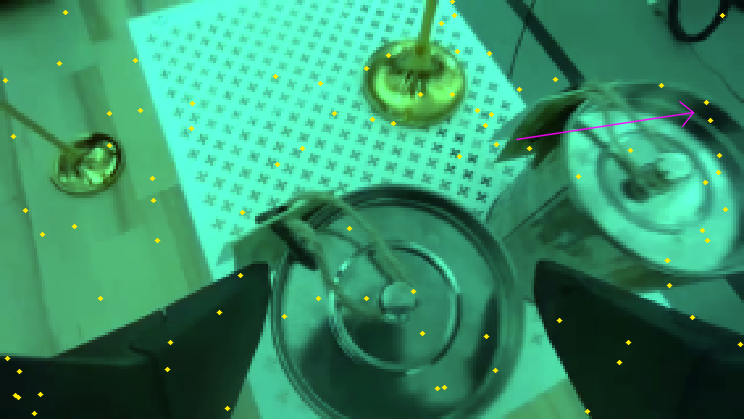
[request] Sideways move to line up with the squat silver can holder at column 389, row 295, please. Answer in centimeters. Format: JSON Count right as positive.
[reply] {"right_cm": -0.5}
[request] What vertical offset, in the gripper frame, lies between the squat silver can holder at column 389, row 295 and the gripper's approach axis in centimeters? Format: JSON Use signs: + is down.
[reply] {"down_cm": 0.3}
